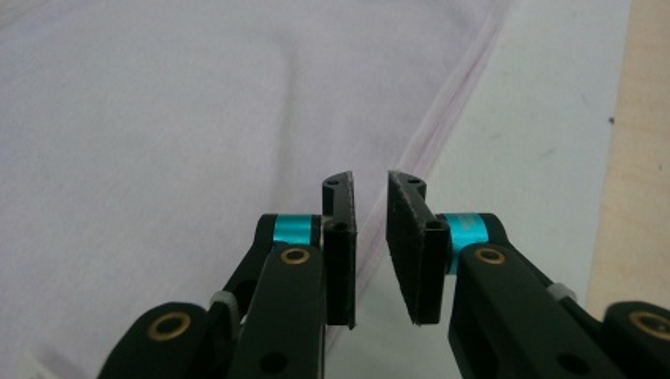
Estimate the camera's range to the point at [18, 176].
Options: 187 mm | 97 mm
187 mm
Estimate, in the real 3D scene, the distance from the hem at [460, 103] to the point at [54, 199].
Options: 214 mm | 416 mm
214 mm
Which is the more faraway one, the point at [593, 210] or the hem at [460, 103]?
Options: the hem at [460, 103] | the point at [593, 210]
the hem at [460, 103]
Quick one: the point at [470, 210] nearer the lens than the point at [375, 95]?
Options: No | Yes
Yes
